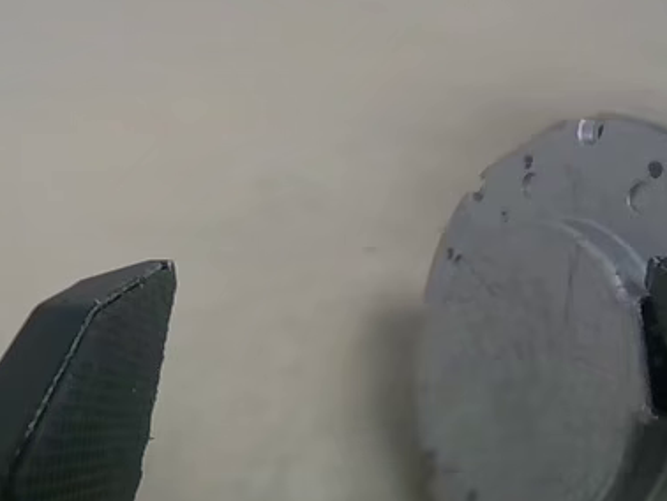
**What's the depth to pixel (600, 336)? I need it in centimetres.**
10.3 centimetres

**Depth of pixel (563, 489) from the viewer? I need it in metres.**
0.109 metres

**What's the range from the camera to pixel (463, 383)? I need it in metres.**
0.139 metres

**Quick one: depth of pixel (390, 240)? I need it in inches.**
9.0 inches

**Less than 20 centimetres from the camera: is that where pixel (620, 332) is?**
yep

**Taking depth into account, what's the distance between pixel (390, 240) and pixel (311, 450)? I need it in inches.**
3.2 inches

